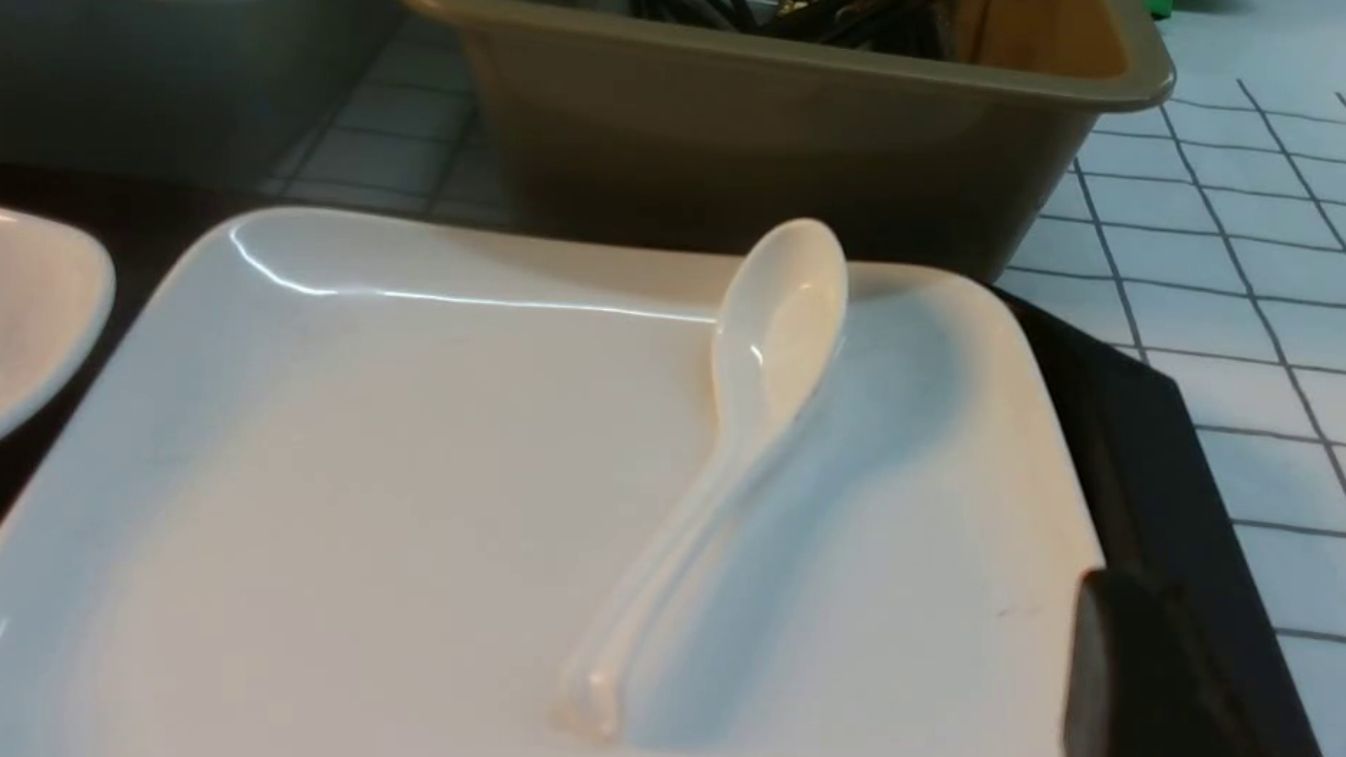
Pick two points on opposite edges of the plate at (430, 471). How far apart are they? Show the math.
Real size: about 24.4 cm
Opposite edges: (10, 512), (1089, 512)
Apparent size = 1089 - 10 = 1079 px
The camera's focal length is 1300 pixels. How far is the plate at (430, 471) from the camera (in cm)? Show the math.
Depth = focal length * real size / apparent size = 1300 * 24.4 / 1079 = 29.4 cm
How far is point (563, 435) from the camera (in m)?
0.337
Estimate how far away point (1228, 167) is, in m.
0.550
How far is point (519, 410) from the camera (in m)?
0.343
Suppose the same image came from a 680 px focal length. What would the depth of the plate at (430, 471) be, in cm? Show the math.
Depth = focal length * real size / apparent size = 680 * 24.4 / 1079 = 15.4 cm
